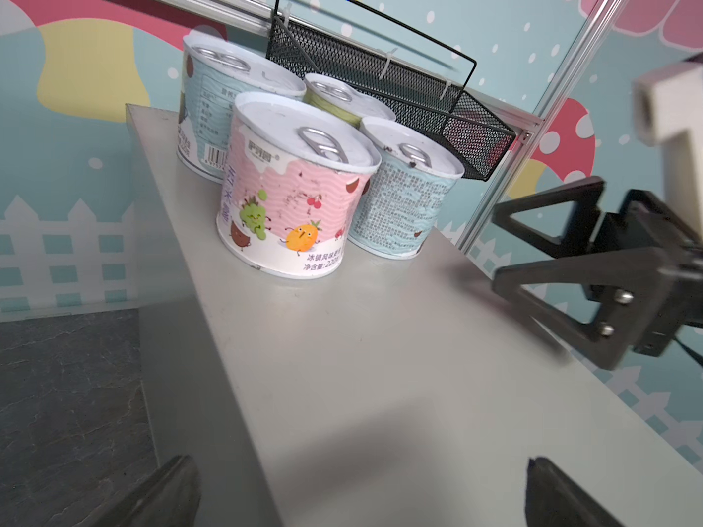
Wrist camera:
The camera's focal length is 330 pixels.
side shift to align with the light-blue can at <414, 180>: Right: 4 cm
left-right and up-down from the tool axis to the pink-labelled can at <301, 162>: Left: 2 cm; up: 7 cm
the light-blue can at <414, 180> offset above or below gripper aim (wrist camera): Up: 5 cm
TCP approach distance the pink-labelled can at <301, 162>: 9 cm
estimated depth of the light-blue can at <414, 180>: 20 cm
